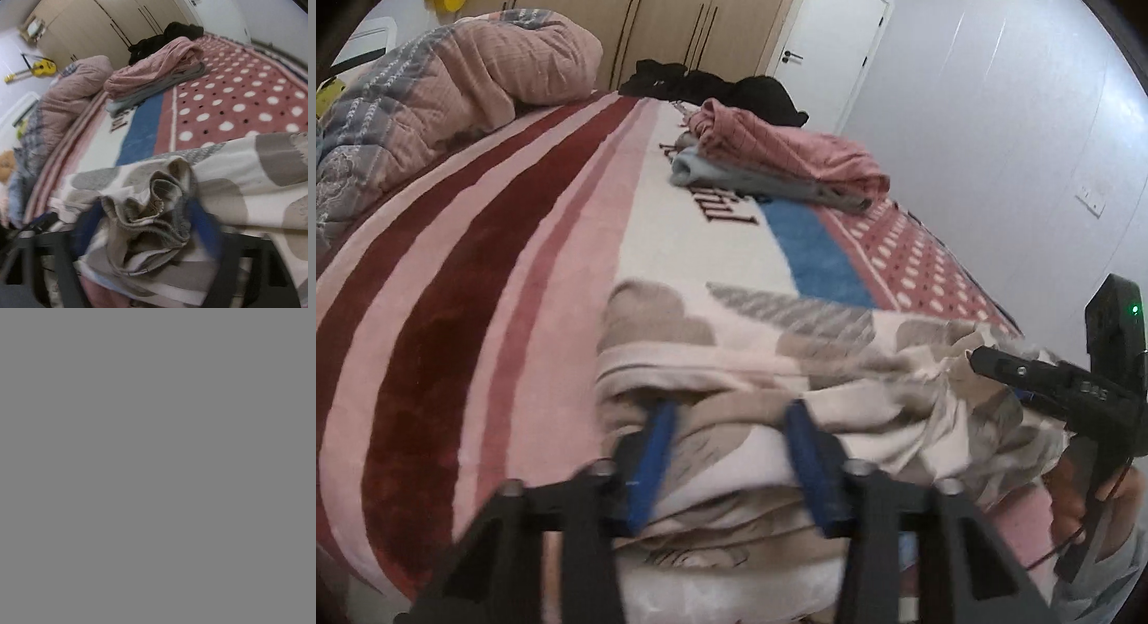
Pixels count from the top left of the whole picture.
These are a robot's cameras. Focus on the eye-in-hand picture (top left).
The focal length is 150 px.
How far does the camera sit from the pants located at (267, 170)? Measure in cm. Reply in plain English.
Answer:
Depth: 9.2 centimetres.
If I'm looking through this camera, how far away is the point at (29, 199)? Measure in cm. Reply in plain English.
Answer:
Roughly 44.0 centimetres from the viewpoint.
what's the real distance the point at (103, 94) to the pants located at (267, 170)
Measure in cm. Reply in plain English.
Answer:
I get 84.0 centimetres.
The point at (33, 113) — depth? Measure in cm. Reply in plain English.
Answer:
The depth is 59.6 centimetres.
